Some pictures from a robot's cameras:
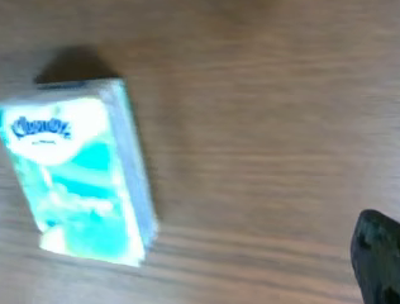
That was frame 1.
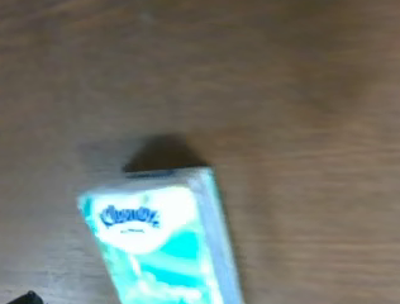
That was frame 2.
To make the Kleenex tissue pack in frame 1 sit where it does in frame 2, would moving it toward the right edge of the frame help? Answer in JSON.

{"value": "yes"}

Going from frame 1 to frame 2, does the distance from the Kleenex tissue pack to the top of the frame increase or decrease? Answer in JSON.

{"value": "increase"}

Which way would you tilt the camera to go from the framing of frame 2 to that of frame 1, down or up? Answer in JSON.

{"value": "down"}

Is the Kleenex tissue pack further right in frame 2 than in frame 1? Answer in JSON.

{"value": "yes"}

